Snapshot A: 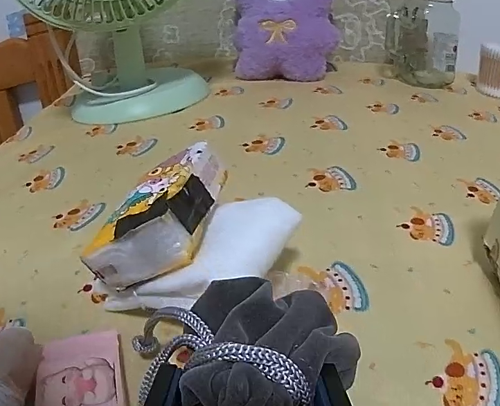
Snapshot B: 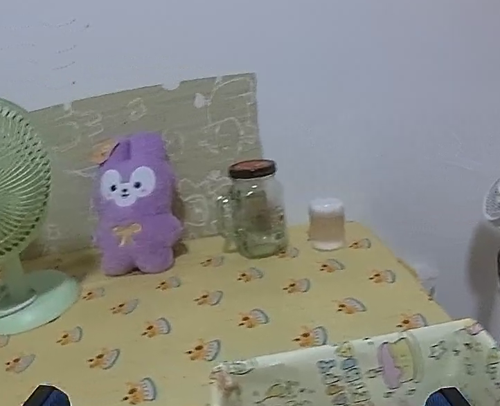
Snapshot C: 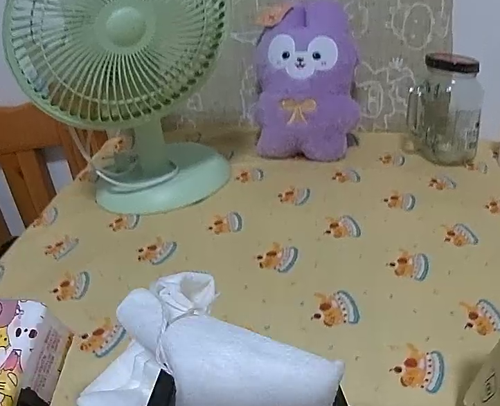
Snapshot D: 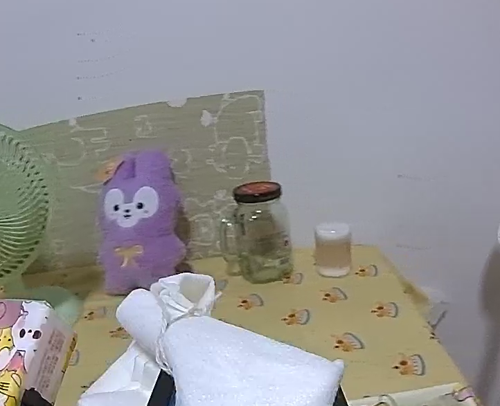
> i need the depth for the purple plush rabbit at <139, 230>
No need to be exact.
62cm
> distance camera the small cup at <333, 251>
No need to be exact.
62cm
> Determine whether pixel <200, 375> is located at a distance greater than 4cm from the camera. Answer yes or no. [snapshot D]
yes
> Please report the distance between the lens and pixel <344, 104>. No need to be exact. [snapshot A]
45cm
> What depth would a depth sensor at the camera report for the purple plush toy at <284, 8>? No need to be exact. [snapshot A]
50cm
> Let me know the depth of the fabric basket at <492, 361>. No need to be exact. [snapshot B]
24cm
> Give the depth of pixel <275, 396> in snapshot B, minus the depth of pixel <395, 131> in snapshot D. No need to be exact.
-43cm
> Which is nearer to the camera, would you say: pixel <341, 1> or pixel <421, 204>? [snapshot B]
pixel <341, 1>
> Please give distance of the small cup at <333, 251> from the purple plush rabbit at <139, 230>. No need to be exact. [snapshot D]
29cm
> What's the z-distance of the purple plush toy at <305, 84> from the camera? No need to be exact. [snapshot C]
52cm
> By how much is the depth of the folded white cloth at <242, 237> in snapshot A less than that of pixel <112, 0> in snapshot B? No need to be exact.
45cm
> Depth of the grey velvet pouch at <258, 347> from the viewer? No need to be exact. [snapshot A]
10cm
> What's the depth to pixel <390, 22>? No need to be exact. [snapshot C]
55cm
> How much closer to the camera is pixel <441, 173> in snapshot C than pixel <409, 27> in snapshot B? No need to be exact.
19cm
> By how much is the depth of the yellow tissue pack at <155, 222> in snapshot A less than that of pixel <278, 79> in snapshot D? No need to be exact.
50cm
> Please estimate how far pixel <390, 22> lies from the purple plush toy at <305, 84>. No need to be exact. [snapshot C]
18cm
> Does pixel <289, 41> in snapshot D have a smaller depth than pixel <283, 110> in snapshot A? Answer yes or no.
no
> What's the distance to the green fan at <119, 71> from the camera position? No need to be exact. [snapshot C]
36cm
